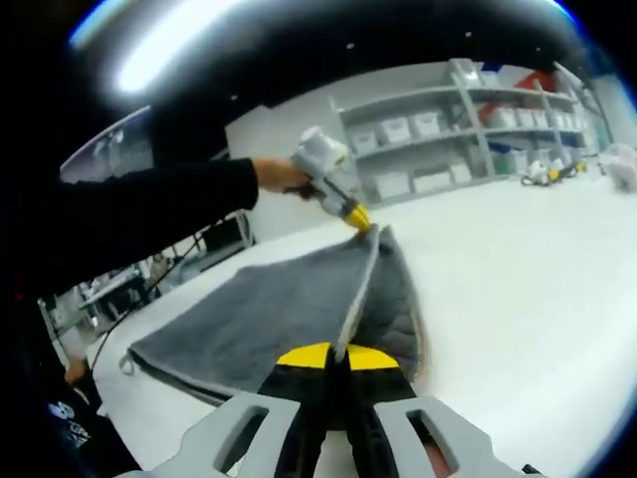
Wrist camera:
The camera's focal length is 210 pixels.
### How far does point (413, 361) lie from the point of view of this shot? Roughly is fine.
approx. 0.10 metres

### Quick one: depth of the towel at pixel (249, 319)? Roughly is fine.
approx. 0.22 metres

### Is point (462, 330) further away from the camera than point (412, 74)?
no

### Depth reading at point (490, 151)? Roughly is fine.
approx. 2.13 metres

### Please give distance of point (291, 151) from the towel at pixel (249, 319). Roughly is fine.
approx. 2.89 metres

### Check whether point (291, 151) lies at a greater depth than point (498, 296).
yes

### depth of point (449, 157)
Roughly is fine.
approx. 2.31 metres

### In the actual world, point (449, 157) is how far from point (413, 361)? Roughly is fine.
approx. 2.95 metres

